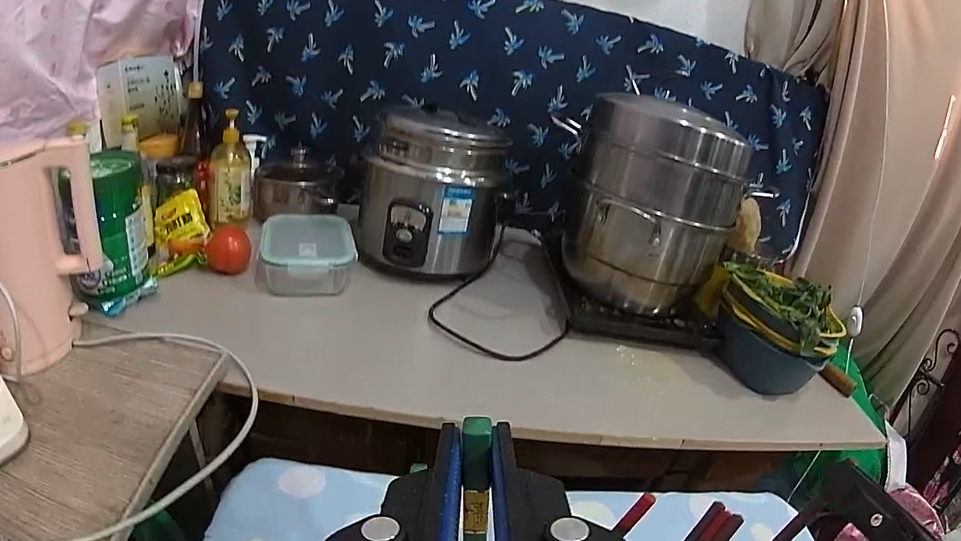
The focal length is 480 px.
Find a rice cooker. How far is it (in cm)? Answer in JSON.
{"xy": [430, 196], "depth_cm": 70.6}
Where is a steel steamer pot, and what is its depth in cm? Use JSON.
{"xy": [661, 203], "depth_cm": 63.4}
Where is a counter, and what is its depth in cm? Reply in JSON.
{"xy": [552, 367], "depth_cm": 64.4}
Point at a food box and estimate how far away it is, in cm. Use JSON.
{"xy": [305, 254], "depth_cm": 65.6}
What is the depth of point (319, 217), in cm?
79.0
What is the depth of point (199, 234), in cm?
70.5
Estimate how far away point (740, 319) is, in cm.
67.5
